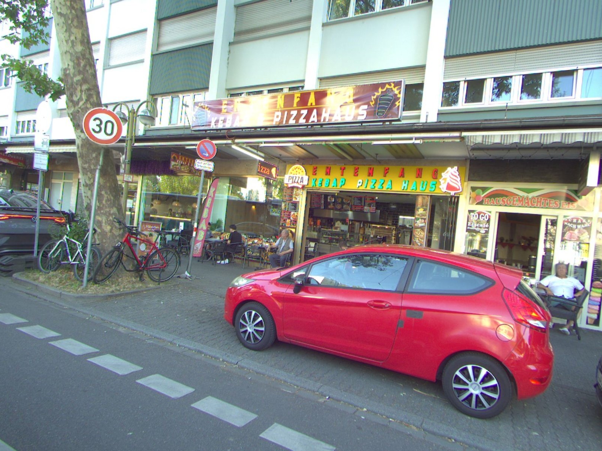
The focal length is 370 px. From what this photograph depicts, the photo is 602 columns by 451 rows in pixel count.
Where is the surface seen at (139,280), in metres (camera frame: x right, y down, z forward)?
(-3.16, 1.04, 7.18)

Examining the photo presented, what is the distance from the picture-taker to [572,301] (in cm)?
698

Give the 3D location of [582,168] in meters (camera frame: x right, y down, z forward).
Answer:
(5.72, -1.12, 7.66)

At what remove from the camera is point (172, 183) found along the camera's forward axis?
18.1 m

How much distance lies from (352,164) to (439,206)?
163 inches

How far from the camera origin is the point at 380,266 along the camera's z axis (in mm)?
4156

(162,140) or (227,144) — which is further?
(162,140)

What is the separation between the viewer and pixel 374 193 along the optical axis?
10.2 metres

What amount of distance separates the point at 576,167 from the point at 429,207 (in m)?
3.05

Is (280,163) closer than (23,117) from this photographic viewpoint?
Yes

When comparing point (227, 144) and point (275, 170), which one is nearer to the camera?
point (227, 144)

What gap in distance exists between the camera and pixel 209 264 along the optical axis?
11163 millimetres

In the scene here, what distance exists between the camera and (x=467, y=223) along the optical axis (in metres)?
8.82

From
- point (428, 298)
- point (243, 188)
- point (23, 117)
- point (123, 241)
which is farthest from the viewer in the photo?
point (23, 117)

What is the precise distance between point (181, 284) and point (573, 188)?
840cm

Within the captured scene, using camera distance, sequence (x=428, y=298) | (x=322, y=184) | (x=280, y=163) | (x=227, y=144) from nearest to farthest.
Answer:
(x=428, y=298) → (x=227, y=144) → (x=322, y=184) → (x=280, y=163)

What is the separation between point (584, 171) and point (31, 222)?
1133 cm

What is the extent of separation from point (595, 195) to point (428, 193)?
3277 millimetres

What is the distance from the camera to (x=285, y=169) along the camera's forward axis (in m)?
11.4

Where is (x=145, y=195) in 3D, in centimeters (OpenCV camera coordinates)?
(-618, -114, 1465)

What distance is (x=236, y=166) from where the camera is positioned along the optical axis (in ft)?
40.5

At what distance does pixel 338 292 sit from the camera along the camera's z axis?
4.09 meters

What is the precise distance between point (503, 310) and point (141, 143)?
36.5 feet
